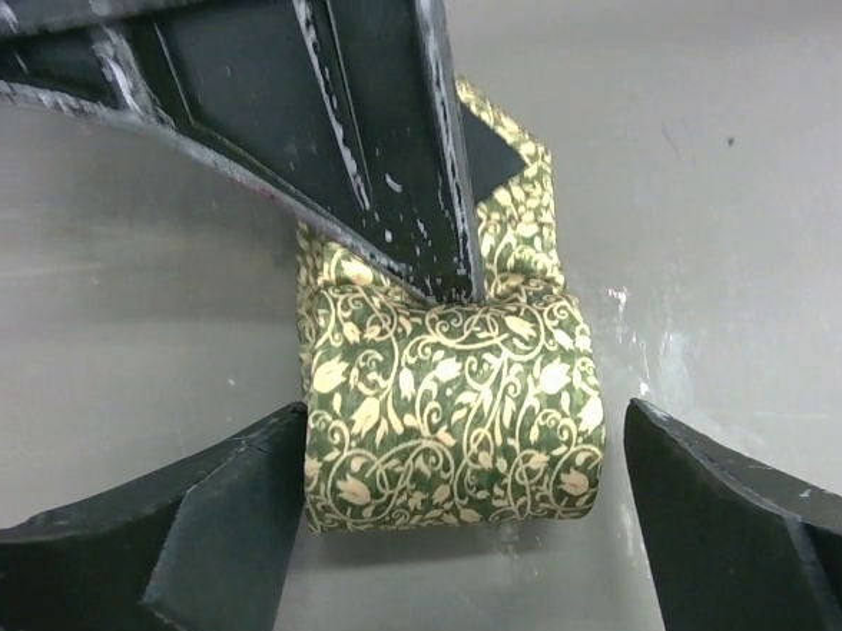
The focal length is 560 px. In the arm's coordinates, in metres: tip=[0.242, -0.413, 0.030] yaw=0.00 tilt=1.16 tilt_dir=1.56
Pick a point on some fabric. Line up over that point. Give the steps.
Fabric: at (457, 414)
Spot straight below the gripper: (466, 416)
Offset right in the picture ~ -0.002 m
Offset up in the picture ~ -0.005 m
Picture right, in the arm's axes = (cos(yaw), sin(yaw)) = (cos(0.00), sin(0.00)) = (1.000, 0.000)
Picture up, in the arm's axes = (-sin(yaw), cos(yaw)) = (0.000, 1.000)
Move = offset right * picture right + offset up * picture up = -0.002 * (1.000, 0.000) + (-0.005) * (0.000, 1.000) = (-0.002, -0.005) m
Target = tip + move = (0.242, -0.413) + (-0.002, -0.005) = (0.240, -0.418) m
Distance to move = sqrt((-0.002)**2 + (-0.005)**2) = 0.005 m
Lined up before the move (within 0.02 m)? 0.005 < 0.02, so yes
